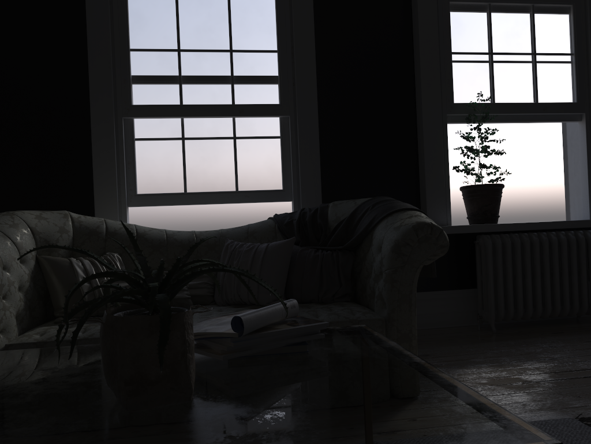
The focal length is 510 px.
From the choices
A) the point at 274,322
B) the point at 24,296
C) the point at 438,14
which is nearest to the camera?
the point at 274,322

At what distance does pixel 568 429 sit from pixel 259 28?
364 cm

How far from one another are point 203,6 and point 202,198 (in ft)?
5.24

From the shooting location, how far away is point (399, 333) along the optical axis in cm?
283

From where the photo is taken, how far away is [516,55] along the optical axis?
4.68 meters

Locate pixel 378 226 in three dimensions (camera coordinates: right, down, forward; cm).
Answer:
(52, -3, 322)

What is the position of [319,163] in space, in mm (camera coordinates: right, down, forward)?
(203, -584, 4339)

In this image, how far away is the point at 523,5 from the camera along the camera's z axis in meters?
4.69

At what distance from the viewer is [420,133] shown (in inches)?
179

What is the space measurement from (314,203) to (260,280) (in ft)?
10.7

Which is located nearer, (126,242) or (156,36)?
(126,242)

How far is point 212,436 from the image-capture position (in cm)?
89

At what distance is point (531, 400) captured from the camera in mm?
2632

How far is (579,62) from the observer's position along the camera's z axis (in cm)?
475

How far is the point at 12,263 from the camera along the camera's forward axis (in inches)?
113

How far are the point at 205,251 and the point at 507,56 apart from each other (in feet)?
10.7

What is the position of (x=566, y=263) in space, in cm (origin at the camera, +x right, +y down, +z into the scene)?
(233, 27, 441)

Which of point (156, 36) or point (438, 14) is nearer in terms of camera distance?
point (156, 36)

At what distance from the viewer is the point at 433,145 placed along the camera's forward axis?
14.7 feet

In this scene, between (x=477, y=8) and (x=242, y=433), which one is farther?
(x=477, y=8)

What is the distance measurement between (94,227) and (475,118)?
11.0 feet

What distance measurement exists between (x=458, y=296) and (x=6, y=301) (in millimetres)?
3584

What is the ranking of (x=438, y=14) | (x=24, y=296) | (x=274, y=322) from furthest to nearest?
(x=438, y=14) > (x=24, y=296) > (x=274, y=322)
